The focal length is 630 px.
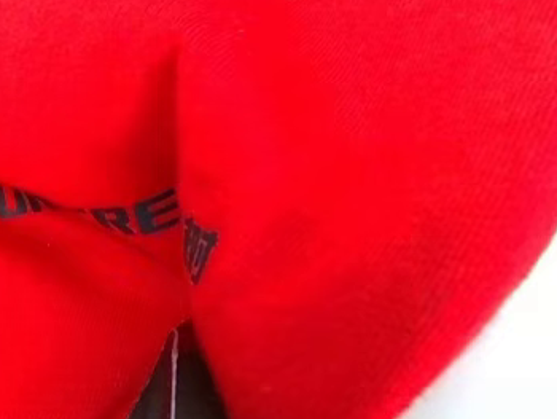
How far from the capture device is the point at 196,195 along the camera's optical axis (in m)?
0.080

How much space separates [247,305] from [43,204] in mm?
50

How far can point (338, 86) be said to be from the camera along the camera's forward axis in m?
0.068

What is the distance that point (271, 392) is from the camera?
6.3 cm

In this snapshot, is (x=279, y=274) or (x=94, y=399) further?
(x=94, y=399)

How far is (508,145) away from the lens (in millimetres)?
64

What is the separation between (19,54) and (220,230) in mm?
42

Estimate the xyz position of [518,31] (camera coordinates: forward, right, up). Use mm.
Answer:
(63, 22, 17)

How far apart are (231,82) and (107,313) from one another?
0.151 ft

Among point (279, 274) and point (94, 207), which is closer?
point (279, 274)

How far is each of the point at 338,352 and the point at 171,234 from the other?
4.1 cm

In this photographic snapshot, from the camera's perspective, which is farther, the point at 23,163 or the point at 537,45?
the point at 23,163

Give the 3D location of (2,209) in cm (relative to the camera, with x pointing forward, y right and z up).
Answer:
(10.0, -4.6, 0.0)

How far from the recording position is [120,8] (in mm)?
83

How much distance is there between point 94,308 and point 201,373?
3.8 centimetres

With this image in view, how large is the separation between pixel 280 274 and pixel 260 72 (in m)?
0.024

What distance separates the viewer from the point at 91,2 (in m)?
0.085

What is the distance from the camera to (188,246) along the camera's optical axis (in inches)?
3.33

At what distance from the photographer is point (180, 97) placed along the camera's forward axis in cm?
7.9

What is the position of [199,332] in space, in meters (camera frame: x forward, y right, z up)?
(0.072, -0.009, -0.014)

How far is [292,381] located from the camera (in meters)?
0.062
